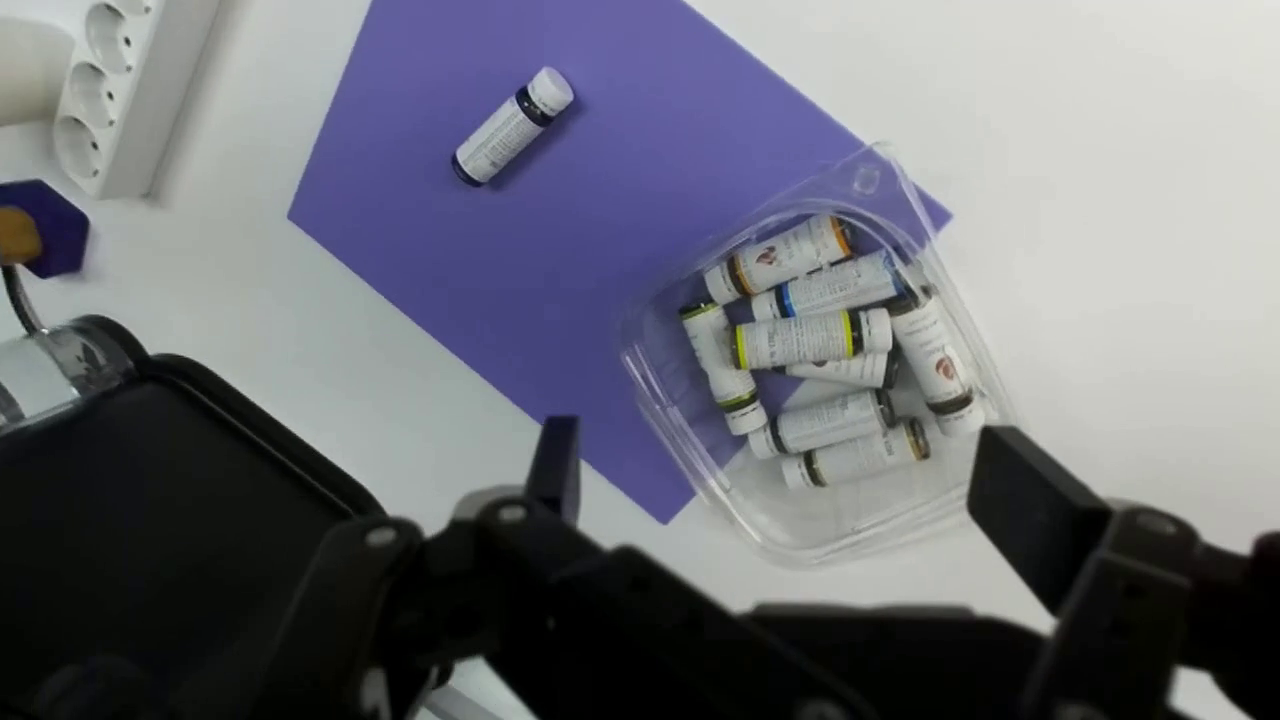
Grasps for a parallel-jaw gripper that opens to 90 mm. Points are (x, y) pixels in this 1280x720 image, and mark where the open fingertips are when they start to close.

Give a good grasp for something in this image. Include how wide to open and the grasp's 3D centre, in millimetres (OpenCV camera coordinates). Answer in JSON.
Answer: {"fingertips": [[494, 96], [544, 161]], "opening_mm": 45, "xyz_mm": [-70, -132, 415]}

